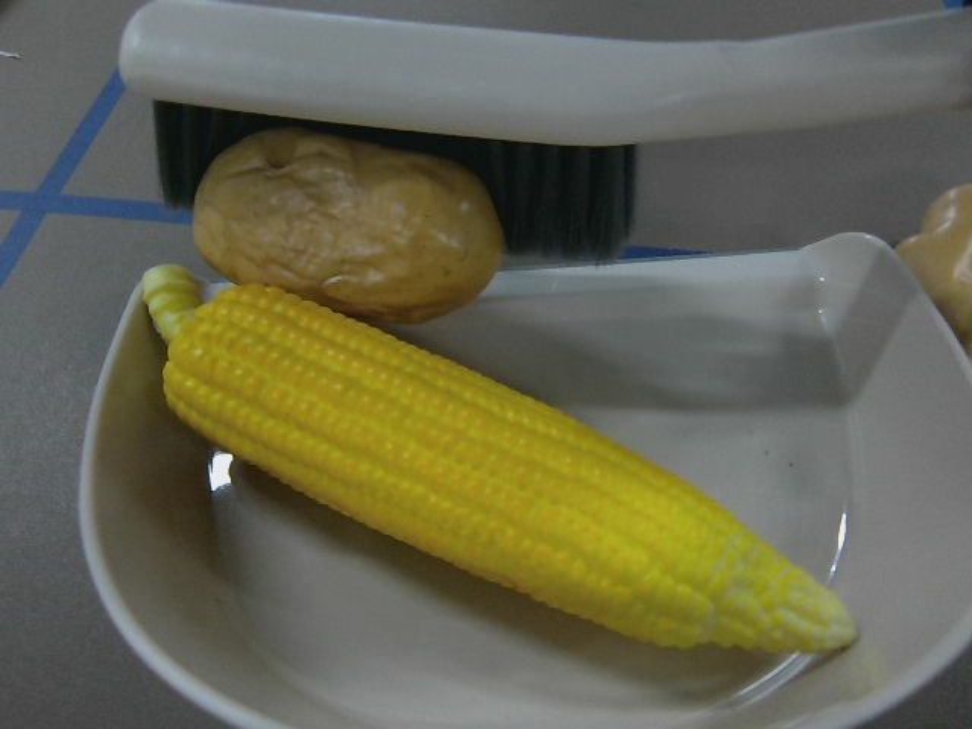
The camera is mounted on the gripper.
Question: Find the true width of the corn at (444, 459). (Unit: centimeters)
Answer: around 4.4cm

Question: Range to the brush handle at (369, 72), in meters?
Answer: around 0.157m

